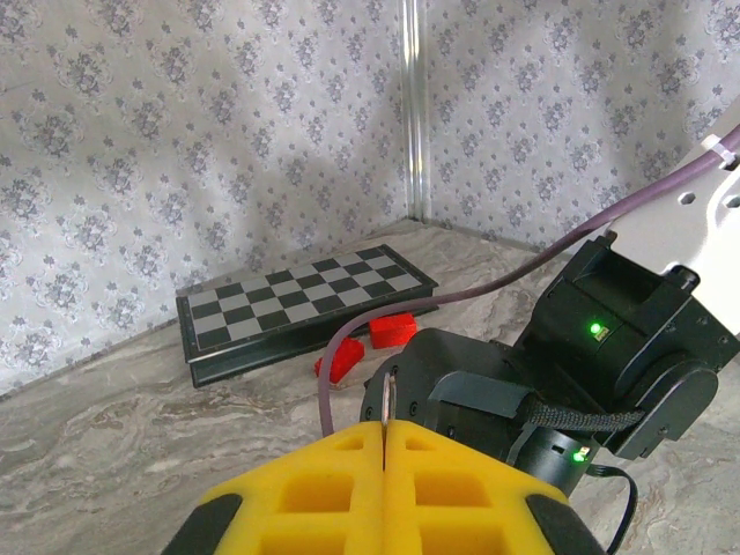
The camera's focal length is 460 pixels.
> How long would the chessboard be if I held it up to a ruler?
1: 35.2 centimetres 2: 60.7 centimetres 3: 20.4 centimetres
1
